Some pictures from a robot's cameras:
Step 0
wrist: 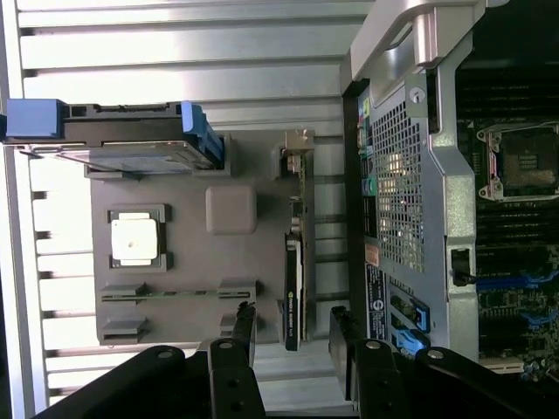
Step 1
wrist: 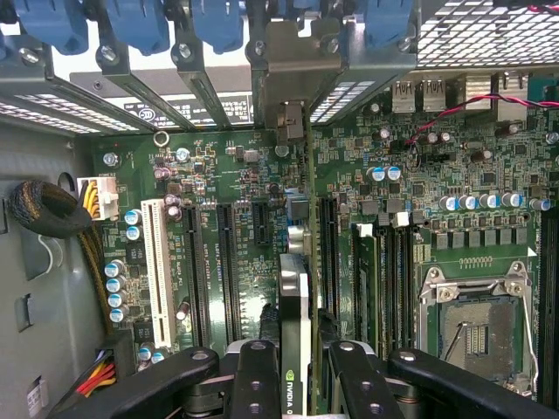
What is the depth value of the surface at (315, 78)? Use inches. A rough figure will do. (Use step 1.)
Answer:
4 inches
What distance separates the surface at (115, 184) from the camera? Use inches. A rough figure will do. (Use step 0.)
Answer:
13 inches
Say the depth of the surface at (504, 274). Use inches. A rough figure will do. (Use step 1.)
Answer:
9 inches
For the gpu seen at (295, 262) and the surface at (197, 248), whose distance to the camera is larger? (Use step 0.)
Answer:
The surface at (197, 248)
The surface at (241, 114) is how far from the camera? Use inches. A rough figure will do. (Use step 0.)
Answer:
13 inches
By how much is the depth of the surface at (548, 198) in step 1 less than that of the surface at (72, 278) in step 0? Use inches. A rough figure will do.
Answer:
5 inches
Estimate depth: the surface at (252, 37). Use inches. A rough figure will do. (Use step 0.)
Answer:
13 inches
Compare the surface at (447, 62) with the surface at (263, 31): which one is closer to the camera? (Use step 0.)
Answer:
The surface at (447, 62)
